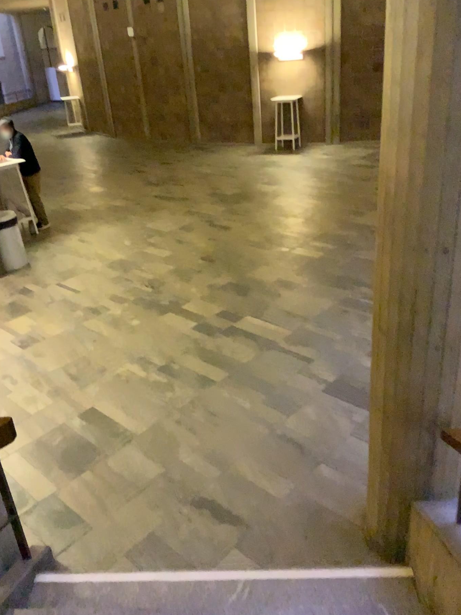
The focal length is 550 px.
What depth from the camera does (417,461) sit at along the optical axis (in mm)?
2575

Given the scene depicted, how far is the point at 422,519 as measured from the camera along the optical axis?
8.31 feet

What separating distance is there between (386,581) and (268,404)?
5.78 ft

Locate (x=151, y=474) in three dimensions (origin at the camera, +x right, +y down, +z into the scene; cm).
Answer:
(-54, 113, 373)

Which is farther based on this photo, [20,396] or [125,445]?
[20,396]

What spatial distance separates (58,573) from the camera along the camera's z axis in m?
2.92

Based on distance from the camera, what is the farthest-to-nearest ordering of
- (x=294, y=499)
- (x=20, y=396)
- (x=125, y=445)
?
(x=20, y=396), (x=125, y=445), (x=294, y=499)

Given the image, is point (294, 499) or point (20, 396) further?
point (20, 396)

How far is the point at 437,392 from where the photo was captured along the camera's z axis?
2339mm

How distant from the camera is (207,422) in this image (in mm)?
4175

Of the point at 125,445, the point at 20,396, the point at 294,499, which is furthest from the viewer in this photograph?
the point at 20,396

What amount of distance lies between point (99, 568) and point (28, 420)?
1686 mm

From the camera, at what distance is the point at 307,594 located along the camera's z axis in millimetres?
2665

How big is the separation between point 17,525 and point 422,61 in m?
3.00

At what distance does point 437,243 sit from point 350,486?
198cm

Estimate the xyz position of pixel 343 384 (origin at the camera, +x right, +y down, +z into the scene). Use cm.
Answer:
(93, 63, 450)

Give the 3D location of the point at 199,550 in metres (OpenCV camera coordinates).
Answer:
(-0.17, 1.37, 3.10)

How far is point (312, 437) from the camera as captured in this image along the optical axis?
3912 millimetres

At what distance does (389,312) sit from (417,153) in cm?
68

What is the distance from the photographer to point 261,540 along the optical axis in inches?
124

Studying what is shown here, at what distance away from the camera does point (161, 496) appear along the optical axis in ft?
11.6

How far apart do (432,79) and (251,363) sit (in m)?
3.36
